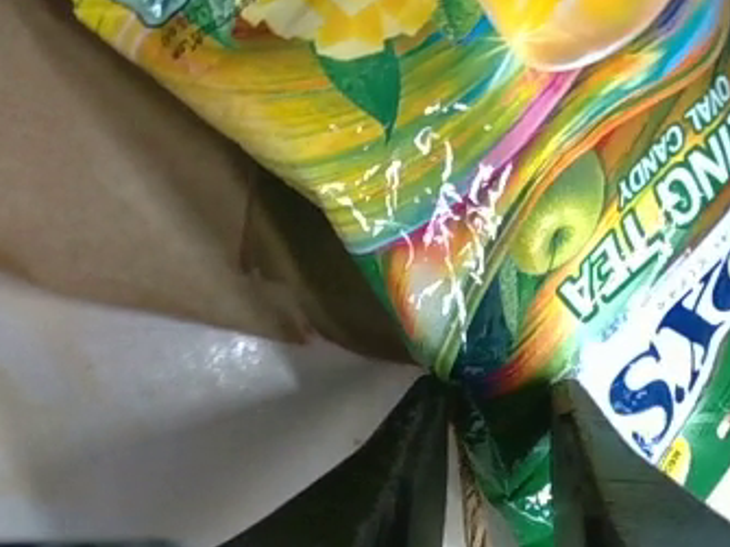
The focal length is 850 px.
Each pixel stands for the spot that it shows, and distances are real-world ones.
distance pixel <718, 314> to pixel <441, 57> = 7.6 cm
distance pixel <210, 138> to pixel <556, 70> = 5.6 cm
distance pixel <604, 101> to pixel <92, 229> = 8.1 cm
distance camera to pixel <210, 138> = 14.1 cm
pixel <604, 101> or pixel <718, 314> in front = pixel <604, 101>
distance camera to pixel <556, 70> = 13.1 cm
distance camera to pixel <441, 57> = 12.4 cm
